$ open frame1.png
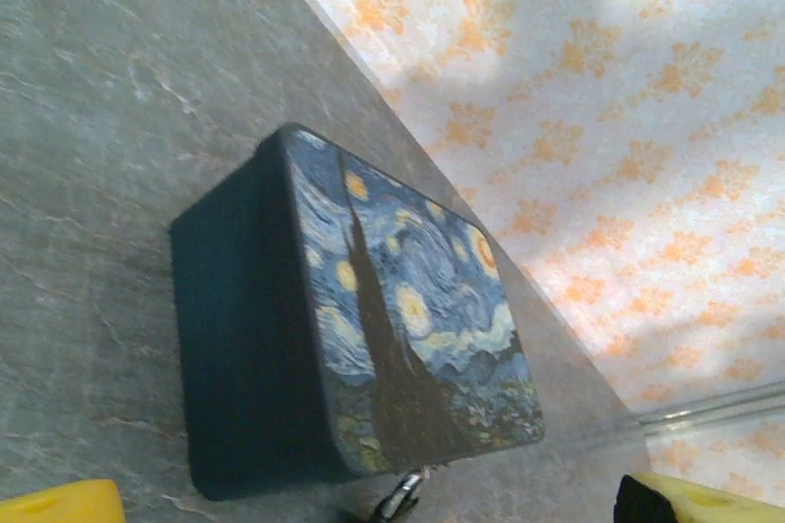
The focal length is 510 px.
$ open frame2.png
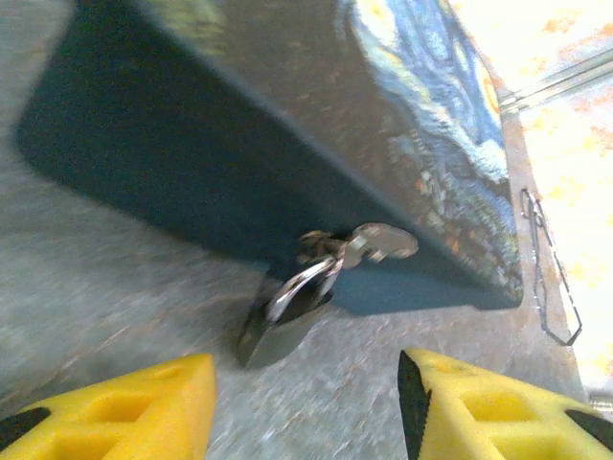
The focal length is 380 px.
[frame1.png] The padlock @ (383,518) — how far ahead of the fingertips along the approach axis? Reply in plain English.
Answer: It's 9.0 centimeters.
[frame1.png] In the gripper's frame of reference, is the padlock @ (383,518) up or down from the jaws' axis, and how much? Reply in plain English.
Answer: Shift 10.4 centimeters down to line up.
